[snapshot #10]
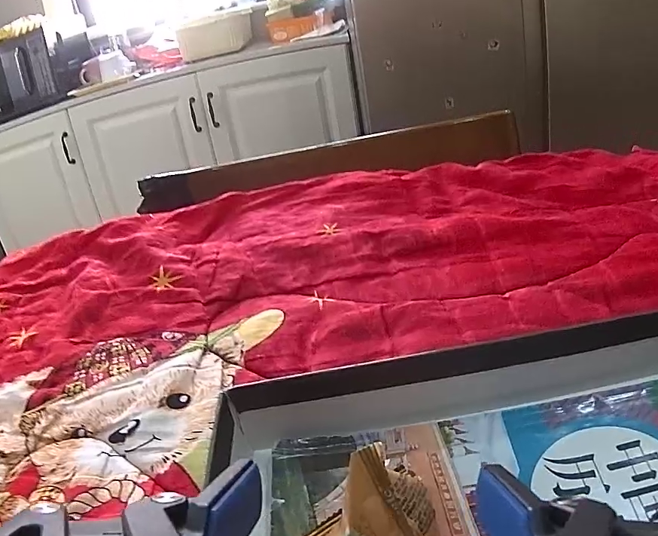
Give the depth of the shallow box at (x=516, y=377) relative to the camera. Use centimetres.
Approximately 24.2 centimeters.

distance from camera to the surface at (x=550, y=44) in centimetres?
Approximately 120.4 centimeters.

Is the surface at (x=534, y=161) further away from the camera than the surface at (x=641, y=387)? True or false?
True.

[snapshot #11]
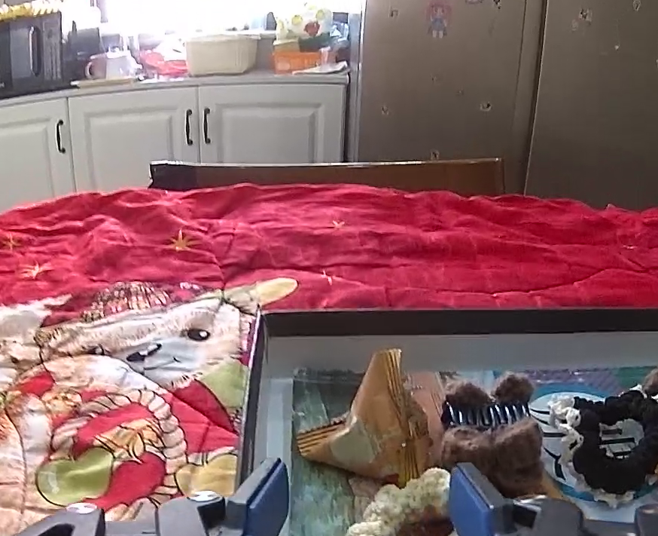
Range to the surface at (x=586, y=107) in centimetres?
Approximately 132.3 centimeters.

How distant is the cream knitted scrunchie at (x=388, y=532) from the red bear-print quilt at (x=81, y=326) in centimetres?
Approximately 24.9 centimeters.

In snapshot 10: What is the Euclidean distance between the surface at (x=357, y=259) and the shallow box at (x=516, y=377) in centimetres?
Approximately 17.6 centimeters.

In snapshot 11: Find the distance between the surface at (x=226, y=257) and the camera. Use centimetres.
Approximately 43.1 centimeters.

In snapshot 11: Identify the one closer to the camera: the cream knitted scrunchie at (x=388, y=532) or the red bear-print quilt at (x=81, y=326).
The cream knitted scrunchie.

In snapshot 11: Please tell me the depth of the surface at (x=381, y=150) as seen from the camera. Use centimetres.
Approximately 138.2 centimeters.

